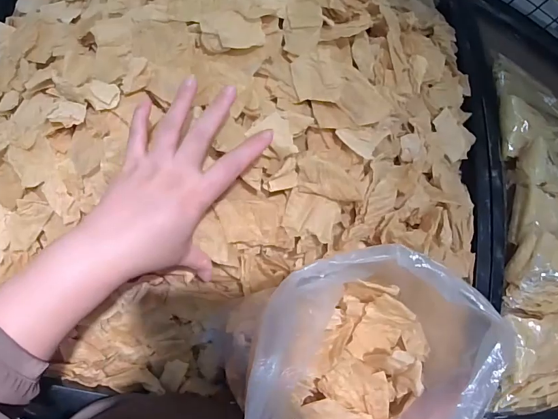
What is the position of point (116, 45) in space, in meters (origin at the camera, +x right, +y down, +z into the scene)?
(-0.174, -0.195, 0.433)

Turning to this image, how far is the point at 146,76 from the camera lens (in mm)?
413

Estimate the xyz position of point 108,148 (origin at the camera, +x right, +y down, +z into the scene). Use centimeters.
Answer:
(-15.5, -6.0, 36.4)

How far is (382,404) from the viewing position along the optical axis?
324 mm

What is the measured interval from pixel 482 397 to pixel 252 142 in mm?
272

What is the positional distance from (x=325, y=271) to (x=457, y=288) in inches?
4.12

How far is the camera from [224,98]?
1.091ft

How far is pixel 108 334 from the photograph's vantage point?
17.23 inches

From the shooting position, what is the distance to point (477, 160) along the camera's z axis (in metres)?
0.65

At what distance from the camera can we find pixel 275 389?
26.5cm

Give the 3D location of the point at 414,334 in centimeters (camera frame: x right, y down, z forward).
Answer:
(13.5, 11.2, 37.3)

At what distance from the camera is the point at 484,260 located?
0.60 meters

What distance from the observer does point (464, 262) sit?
0.56 metres

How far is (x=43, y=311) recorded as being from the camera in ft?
0.86
